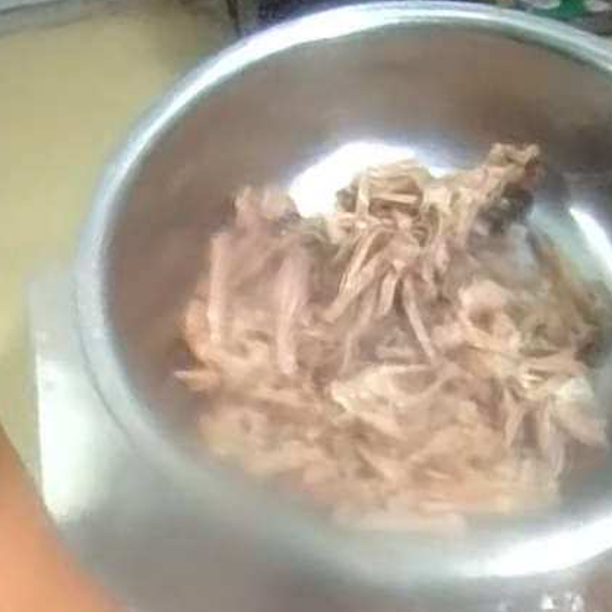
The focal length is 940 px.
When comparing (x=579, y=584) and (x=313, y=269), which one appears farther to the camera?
(x=313, y=269)

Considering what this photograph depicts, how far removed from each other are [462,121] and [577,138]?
8.5cm

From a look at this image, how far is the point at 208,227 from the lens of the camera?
68.3 centimetres

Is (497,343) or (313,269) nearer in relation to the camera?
(497,343)

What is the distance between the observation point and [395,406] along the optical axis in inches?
20.69

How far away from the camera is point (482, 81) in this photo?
639mm

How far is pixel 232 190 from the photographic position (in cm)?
67.8

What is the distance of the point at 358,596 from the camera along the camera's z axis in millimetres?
454

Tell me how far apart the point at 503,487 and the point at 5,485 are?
0.272 meters

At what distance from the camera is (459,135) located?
663mm

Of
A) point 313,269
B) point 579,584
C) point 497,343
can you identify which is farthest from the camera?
point 313,269

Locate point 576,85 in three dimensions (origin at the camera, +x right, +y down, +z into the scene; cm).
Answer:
(18.0, -14.7, 60.5)

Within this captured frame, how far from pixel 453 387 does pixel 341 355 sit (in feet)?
0.218

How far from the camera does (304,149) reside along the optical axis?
2.267 feet

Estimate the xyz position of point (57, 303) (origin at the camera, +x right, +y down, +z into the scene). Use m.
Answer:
(-0.158, -0.003, 0.617)

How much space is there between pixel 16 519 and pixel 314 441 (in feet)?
0.645

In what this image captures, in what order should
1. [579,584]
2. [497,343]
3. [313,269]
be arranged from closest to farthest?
[579,584]
[497,343]
[313,269]

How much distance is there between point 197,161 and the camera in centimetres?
68.6

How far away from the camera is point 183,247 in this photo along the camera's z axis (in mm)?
683

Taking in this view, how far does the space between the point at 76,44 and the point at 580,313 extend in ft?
4.880

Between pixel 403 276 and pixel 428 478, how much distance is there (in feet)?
0.384

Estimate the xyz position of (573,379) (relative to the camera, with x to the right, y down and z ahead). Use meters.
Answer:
(0.159, 0.043, 0.551)

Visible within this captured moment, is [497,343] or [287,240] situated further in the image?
[287,240]
